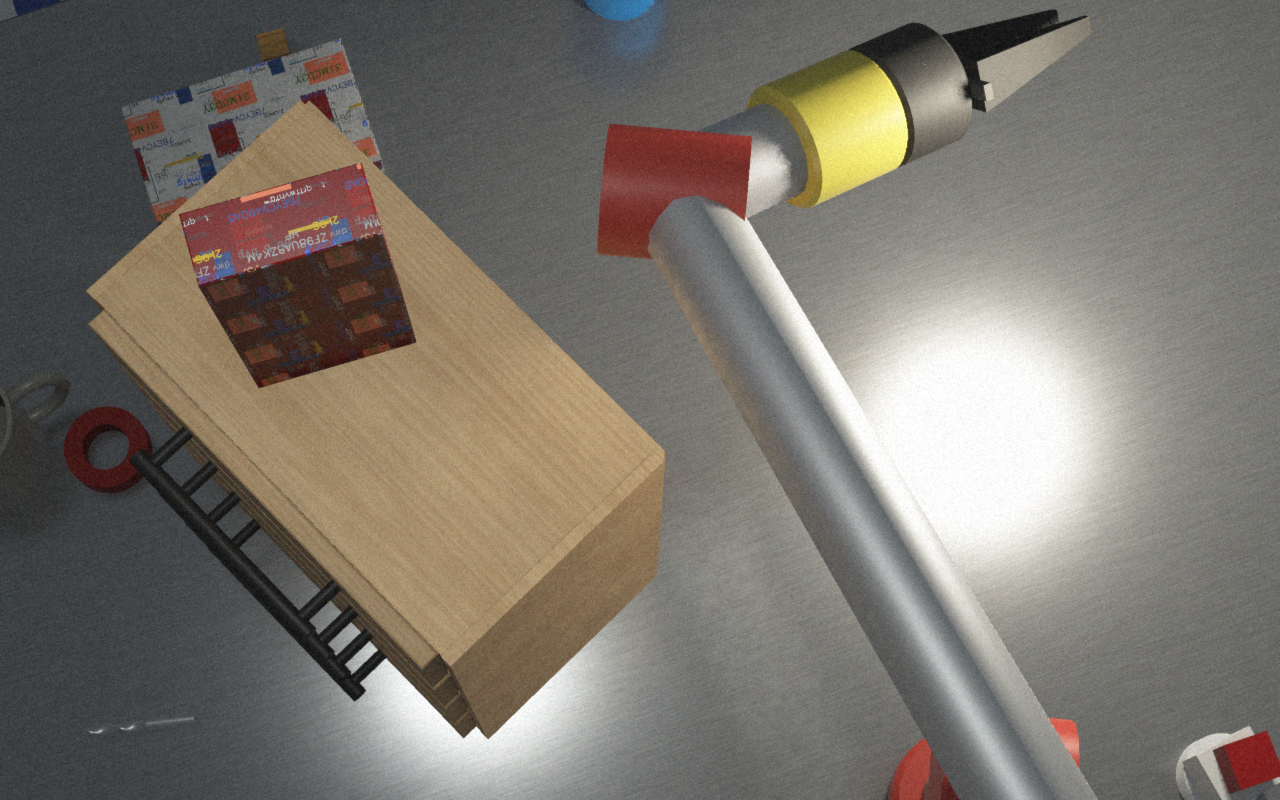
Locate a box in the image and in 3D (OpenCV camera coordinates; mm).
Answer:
(300,275), at (-163, -60, 1147)

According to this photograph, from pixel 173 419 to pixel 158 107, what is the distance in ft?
1.178

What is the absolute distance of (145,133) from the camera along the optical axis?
1.671 meters

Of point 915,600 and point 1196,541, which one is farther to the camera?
point 1196,541

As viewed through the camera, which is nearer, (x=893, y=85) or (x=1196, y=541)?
(x=893, y=85)

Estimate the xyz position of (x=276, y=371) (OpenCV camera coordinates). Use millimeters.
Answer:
(-195, -15, 1282)

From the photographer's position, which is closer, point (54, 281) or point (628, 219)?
point (628, 219)

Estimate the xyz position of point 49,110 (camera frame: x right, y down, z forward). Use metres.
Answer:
(-0.425, -0.209, 1.718)

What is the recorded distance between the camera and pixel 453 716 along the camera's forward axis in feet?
4.877

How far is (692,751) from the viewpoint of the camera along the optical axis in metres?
1.606

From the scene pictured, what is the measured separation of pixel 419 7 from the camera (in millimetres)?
1739

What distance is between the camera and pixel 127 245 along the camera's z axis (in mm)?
1693

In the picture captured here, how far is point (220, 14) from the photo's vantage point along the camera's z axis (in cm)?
173.7

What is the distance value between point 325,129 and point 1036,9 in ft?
2.065

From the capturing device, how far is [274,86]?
66.14 inches

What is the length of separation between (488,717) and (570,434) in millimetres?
299

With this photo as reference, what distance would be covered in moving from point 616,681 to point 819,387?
0.477m

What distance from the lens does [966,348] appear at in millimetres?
1677
